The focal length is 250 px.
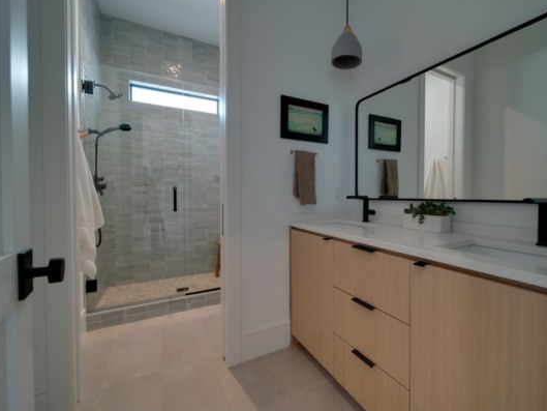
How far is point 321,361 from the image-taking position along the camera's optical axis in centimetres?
144

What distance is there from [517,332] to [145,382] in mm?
1818

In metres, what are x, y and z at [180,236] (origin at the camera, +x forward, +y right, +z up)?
(3.32, -1.11, -0.38)

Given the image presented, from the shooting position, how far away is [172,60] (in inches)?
123

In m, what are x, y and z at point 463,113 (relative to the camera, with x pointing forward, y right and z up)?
(1.19, 1.05, 0.51)

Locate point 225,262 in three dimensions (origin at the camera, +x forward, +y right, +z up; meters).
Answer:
(1.64, -0.27, -0.36)

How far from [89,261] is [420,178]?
202 cm

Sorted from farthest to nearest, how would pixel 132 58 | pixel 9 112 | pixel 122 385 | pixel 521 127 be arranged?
pixel 132 58 → pixel 122 385 → pixel 521 127 → pixel 9 112

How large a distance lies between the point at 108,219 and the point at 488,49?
138 inches

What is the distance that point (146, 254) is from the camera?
3181mm

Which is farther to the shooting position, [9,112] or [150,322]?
[150,322]

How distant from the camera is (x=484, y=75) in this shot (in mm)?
1070

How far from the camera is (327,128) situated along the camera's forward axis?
1.85 metres

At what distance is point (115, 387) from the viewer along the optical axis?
5.11ft

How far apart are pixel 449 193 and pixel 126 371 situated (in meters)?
2.20

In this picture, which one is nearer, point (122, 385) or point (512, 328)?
point (512, 328)

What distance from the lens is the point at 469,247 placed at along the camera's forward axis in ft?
3.31

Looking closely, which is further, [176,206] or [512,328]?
[176,206]

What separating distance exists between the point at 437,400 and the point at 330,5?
2479 mm

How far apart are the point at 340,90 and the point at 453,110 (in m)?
0.91

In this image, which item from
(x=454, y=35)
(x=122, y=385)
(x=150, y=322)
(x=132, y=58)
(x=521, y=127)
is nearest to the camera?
(x=521, y=127)

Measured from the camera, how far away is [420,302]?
0.82 meters

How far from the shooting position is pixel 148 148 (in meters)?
3.14
